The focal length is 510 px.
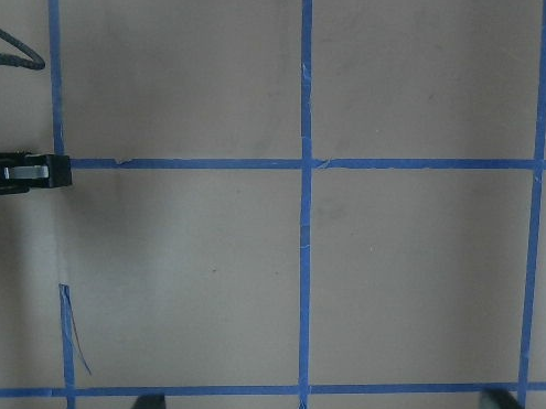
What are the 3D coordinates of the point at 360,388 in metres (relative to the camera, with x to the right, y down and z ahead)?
(0.094, 0.199, 0.547)

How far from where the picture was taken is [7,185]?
412 millimetres

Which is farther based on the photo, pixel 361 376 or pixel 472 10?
pixel 361 376

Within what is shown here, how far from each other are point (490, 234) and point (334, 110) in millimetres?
207

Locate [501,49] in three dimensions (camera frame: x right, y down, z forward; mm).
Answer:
(227, -155, 511)

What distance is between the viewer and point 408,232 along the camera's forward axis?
53.0 centimetres

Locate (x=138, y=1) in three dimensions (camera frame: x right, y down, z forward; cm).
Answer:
(-12.9, -19.5, 50.1)

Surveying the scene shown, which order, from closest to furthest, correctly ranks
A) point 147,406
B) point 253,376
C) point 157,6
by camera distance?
1. point 147,406
2. point 157,6
3. point 253,376

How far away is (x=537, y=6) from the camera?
0.51 meters

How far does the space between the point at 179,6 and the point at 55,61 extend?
13.2cm

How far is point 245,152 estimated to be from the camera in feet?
1.70

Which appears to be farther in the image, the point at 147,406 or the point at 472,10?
the point at 472,10

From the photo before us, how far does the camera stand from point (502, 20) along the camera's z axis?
1.666 feet

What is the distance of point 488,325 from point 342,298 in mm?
160

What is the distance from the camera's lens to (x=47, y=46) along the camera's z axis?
19.86 inches

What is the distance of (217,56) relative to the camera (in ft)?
1.67

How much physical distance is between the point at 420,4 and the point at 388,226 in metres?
0.22

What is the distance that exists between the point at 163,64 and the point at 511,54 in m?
0.34

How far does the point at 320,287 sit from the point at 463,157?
19.9 centimetres

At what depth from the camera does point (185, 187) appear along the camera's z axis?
0.52m

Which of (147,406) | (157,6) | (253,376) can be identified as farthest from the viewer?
(253,376)

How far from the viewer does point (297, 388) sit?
1.792 feet
